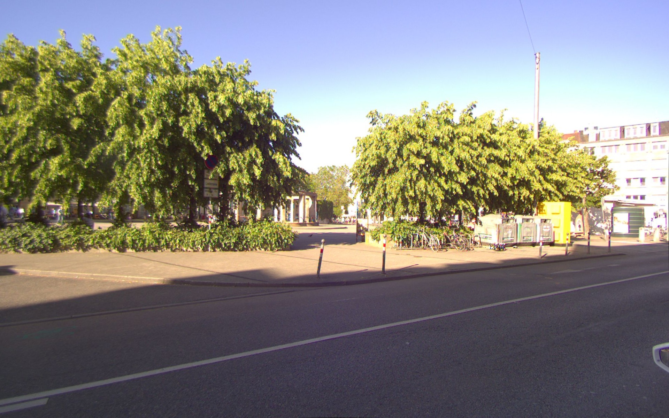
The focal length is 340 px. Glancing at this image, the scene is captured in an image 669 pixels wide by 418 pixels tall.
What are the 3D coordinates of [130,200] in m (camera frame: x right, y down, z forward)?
(-7.50, -0.40, 12.46)

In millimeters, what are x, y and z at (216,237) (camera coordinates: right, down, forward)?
(-4722, 951, 13400)

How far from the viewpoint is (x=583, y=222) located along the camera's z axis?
36.8 metres

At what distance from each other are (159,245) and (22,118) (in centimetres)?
553

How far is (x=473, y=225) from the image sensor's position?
18.0 metres

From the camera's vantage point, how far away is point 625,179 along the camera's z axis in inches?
2580

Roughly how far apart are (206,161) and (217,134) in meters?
1.52

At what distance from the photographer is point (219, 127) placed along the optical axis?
12870 millimetres

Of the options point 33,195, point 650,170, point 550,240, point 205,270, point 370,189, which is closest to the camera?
point 205,270

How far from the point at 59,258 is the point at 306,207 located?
31.5 metres

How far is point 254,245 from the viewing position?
13.8 m

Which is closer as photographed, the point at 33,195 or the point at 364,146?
the point at 33,195

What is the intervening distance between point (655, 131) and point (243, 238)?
82.6 m

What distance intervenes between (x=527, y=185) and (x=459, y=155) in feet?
18.8

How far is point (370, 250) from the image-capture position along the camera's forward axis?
13.9m

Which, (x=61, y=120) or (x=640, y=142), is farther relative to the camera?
(x=640, y=142)

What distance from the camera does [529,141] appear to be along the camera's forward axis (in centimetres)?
1906

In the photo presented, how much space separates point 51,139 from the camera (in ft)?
36.5

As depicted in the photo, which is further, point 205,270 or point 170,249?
point 170,249

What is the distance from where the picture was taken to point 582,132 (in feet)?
238

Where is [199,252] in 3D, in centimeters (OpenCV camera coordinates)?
(-498, 143, 1238)

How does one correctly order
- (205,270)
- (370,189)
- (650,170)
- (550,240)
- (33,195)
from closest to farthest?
(205,270) → (33,195) → (370,189) → (550,240) → (650,170)

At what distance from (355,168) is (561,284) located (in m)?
11.5
